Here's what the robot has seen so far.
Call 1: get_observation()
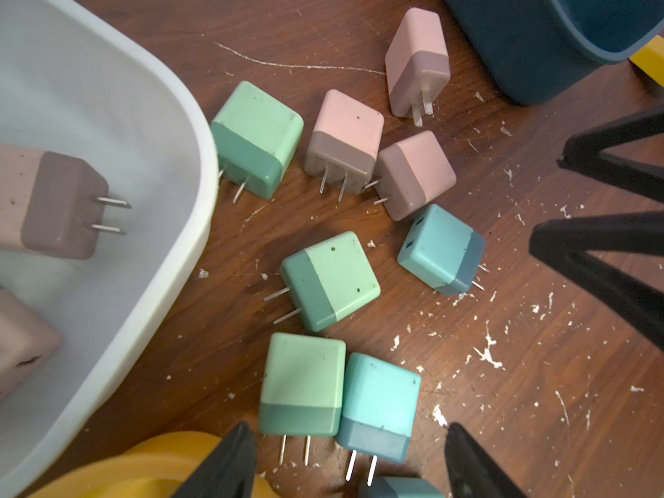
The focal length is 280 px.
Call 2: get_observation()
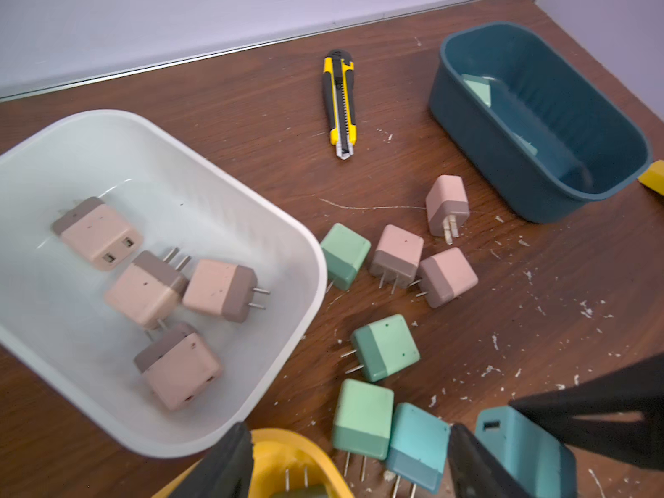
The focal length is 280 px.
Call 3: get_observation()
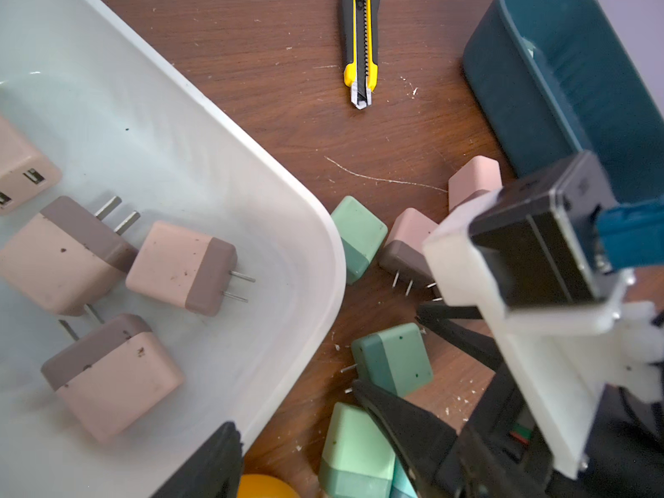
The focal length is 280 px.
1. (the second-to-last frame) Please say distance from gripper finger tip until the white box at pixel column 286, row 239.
16.2 cm.
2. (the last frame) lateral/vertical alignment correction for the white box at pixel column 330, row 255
Approximately 0.8 cm to the left and 2.4 cm up.
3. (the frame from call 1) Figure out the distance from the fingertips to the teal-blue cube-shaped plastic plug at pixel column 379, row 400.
It's 6.2 cm.
